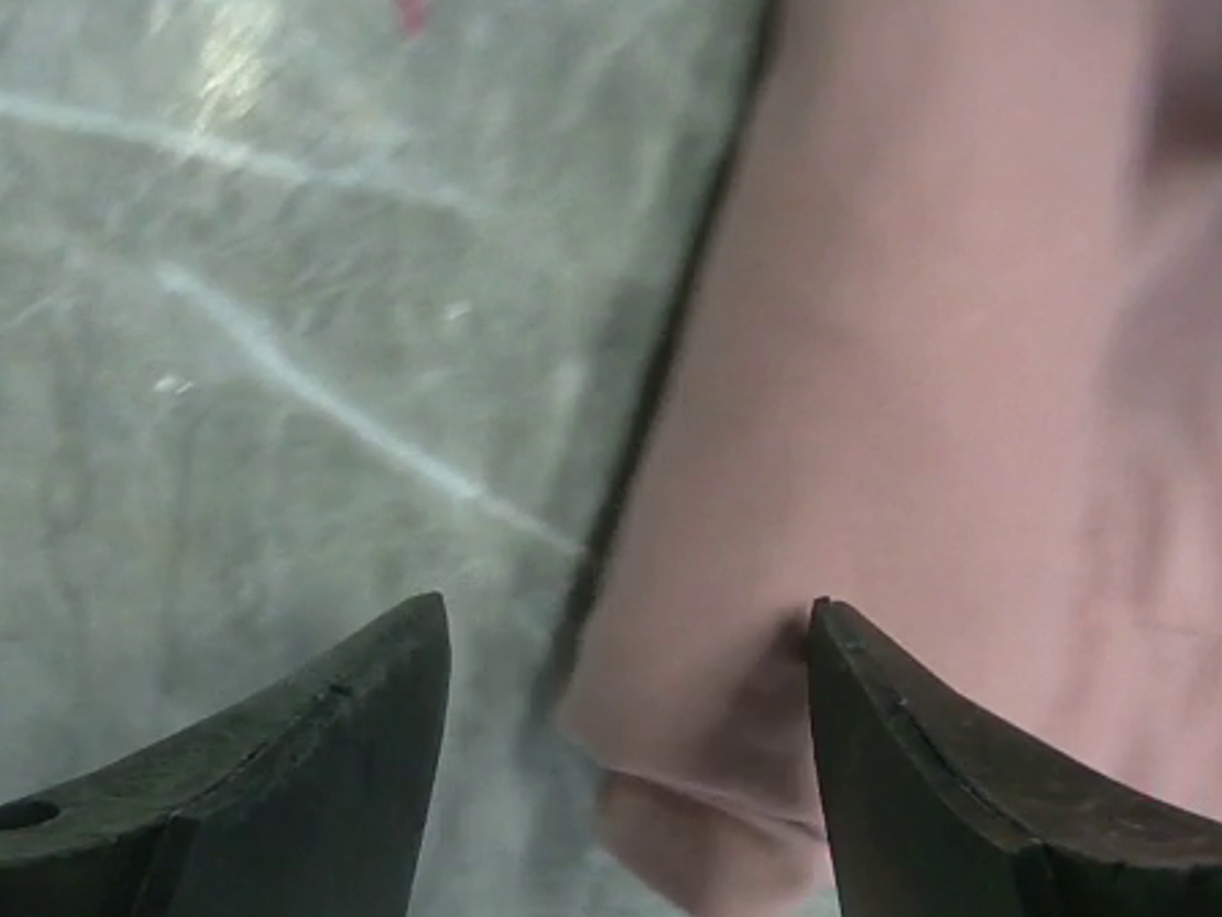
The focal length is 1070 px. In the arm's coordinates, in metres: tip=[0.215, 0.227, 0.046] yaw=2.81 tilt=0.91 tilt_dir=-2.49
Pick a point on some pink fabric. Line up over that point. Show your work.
Pink fabric: at (1090, 240)
Going straight down, the gripper lands at: (501, 572)
Gap right in the picture ≈ 0.090 m
Gap up in the picture ≈ 0.055 m
Picture right, in the arm's axes = (cos(yaw), sin(yaw)) = (cos(2.81), sin(2.81)) = (-0.946, 0.326)
Picture up, in the arm's axes = (-sin(yaw), cos(yaw)) = (-0.326, -0.946)
Move = gap right × picture right + gap up × picture up = 0.090 × (-0.946, 0.326) + 0.055 × (-0.326, -0.946) = (-0.103, -0.023) m
Goal = tip + move = (0.215, 0.227) + (-0.103, -0.023) = (0.112, 0.204) m
Length of the move = √((-0.103)² + (-0.023)²) = 0.106 m
Lined up to begin with (within 0.02 m)? 0.106 ≥ 0.02, so no
